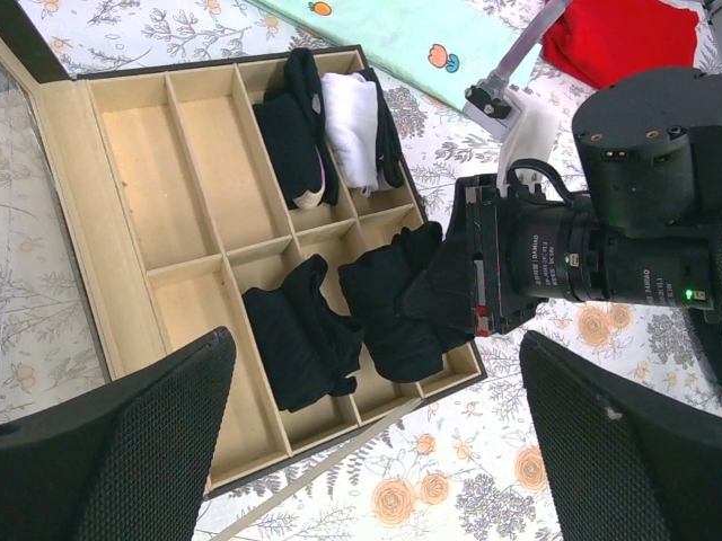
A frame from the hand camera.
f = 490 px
Operator: What's the front-to-back distance from the underwear near (301,331) to the divided box near (148,182), relative to the camera (cm)? Leave out the unit.
Robot: 6.0
Operator: Camera-to-point (352,413) range (cm)? Leave out the unit.
Robot: 38.0
Operator: Which of these is closer to the viewer: point (239,177) or point (569,161)?
Robot: point (239,177)
Operator: I'm trying to figure out if point (257,493) or point (529,511) is closer to the camera. Which?
Robot: point (257,493)
Operator: Distance of point (627,335) from the lens (cm)? Leave out the unit.
Robot: 53.5
Operator: distance camera point (16,160)
Report lengths in cm. Leave out the unit.
Robot: 40.6
Operator: How long would a straight line from point (16,160) to point (529,511) be (cm)? Leave out the unit.
Robot: 54.7
